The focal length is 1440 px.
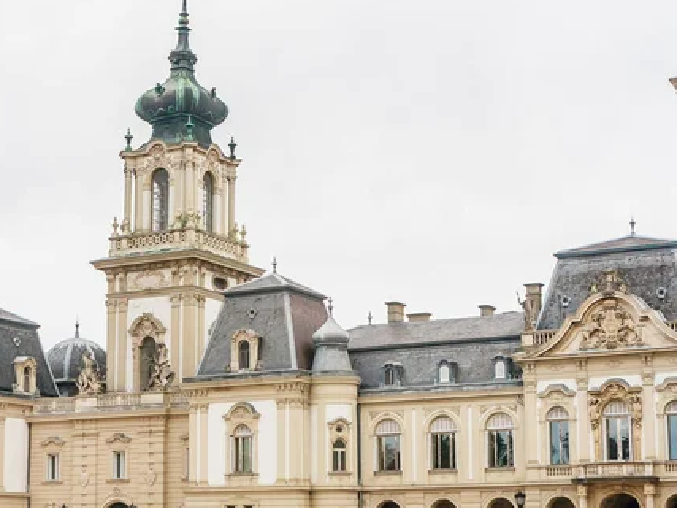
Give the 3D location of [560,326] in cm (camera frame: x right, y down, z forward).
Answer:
(930, 302, 6046)

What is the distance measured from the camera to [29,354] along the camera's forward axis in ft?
251

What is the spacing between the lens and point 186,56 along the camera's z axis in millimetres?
76451

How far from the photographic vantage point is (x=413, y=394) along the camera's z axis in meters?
64.3

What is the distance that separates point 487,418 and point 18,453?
25362 mm

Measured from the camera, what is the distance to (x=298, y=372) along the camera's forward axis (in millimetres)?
64644

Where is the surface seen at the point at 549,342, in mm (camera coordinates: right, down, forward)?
(8760, 3659, 59932)

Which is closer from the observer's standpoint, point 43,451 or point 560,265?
point 560,265

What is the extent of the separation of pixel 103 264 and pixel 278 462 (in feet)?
53.7

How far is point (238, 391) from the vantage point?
216 ft

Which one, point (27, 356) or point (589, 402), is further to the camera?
point (27, 356)

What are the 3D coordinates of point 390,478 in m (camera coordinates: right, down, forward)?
(2.34, 10.04, 64.29)

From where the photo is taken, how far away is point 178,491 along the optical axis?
6902 centimetres

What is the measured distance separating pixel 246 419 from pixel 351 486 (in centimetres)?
572

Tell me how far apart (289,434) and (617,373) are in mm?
14981

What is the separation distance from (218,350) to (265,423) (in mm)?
4691

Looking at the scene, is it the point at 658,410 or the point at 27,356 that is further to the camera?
the point at 27,356

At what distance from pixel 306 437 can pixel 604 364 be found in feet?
46.3

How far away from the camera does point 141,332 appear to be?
7290cm

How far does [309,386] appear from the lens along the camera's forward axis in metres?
65.0

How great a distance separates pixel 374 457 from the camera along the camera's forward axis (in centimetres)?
6485
